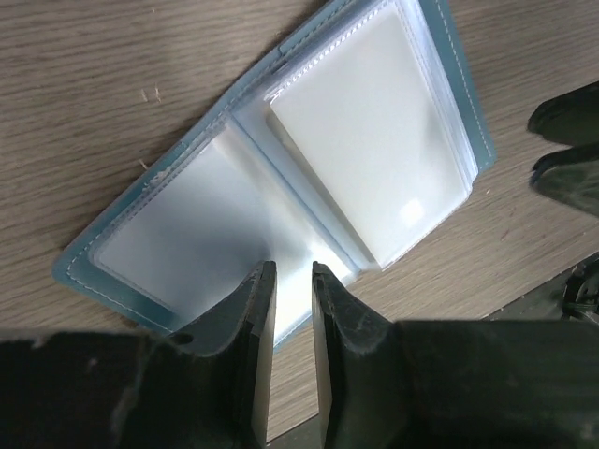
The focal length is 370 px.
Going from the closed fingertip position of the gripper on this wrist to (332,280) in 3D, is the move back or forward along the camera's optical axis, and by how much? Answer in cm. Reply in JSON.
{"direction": "back", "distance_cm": 3.0}

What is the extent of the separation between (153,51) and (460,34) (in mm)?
120

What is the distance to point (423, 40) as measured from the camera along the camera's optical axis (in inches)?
5.03

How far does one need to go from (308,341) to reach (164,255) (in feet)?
0.31

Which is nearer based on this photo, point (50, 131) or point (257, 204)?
point (50, 131)

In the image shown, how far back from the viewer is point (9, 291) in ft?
0.38

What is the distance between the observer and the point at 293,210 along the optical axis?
0.14 m

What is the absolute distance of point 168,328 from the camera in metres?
0.14

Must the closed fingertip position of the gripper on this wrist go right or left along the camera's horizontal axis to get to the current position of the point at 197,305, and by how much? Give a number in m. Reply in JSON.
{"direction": "left", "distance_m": 0.037}

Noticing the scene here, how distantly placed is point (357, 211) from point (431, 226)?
0.04 m

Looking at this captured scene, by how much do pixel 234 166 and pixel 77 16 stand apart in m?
0.06

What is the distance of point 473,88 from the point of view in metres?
0.16

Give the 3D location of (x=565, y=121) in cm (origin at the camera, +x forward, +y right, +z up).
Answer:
(13.5, 9.9, 3.9)

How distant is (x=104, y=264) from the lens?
4.74 inches

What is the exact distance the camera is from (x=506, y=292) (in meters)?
0.26

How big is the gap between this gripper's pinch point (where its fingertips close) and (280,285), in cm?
1.0

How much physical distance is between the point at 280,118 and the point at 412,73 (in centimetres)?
5.1

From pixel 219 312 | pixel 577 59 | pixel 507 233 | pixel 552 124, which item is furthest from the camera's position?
pixel 507 233

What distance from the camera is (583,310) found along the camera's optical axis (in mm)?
305

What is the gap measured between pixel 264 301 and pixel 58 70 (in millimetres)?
84

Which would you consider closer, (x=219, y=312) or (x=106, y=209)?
(x=219, y=312)

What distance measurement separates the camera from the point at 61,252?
11.7cm

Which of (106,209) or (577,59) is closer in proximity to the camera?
(106,209)

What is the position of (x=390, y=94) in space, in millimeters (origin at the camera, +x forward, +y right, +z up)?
(128, 31, 46)

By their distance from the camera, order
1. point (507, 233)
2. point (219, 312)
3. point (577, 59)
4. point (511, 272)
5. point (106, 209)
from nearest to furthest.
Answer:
1. point (219, 312)
2. point (106, 209)
3. point (577, 59)
4. point (507, 233)
5. point (511, 272)

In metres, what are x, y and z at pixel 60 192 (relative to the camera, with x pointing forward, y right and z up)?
(0.110, -0.073, 0.010)

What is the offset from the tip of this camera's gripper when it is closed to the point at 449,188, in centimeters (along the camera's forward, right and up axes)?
(0.6, 6.7, 3.4)
